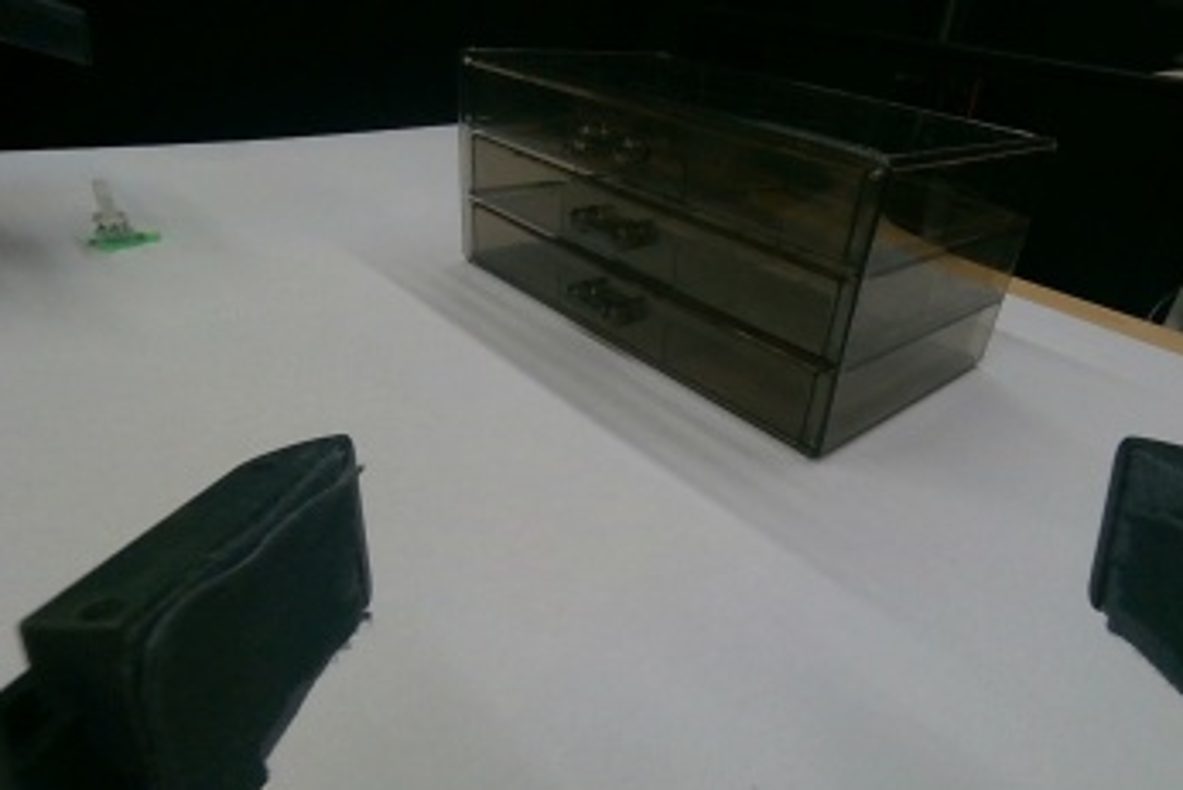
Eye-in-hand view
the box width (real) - 25.8 centimeters
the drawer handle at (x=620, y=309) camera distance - 31.5 centimeters
